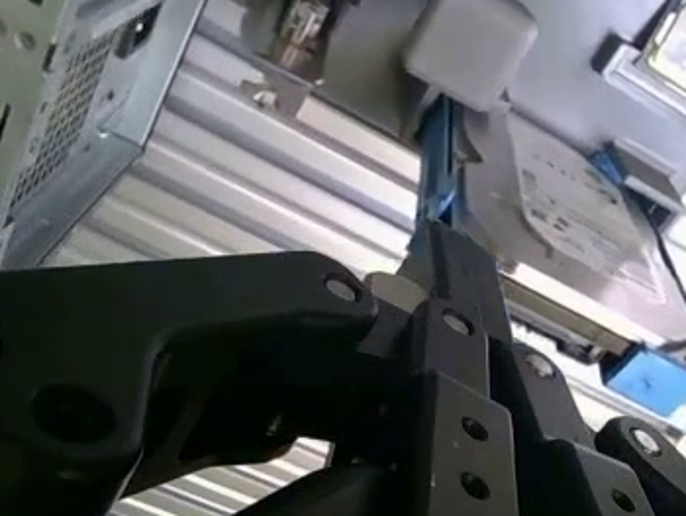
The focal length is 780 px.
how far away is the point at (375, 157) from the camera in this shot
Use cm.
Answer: 37.6 centimetres
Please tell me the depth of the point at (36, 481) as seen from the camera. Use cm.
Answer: 6.7 centimetres
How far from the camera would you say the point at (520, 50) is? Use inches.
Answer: 8.0 inches
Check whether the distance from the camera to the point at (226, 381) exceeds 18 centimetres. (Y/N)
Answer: N
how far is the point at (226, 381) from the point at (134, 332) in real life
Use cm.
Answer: 1.7 centimetres
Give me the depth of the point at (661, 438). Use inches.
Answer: 4.5 inches
